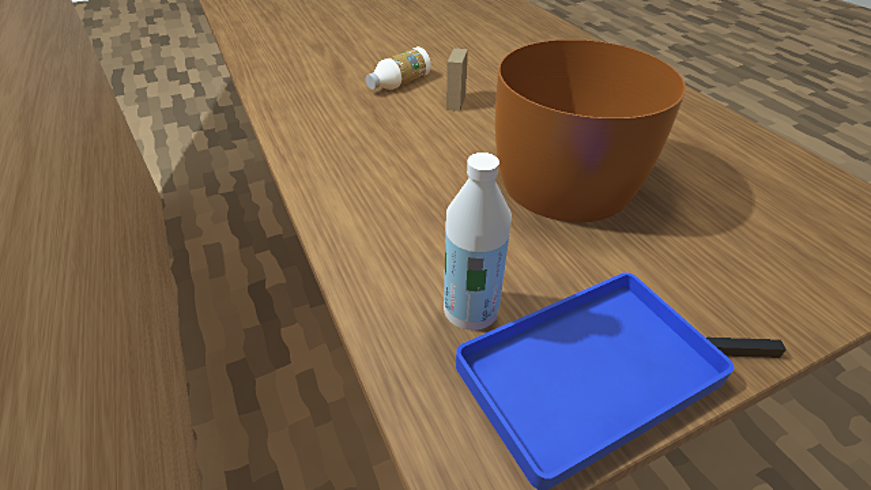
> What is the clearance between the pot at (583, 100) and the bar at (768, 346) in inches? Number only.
8.9
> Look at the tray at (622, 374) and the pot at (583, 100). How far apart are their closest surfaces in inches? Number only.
4.7
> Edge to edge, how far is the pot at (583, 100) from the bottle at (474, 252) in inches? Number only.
6.2
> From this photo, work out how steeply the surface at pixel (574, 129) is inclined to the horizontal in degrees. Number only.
90
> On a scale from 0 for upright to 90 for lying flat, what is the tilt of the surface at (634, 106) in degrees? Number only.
5
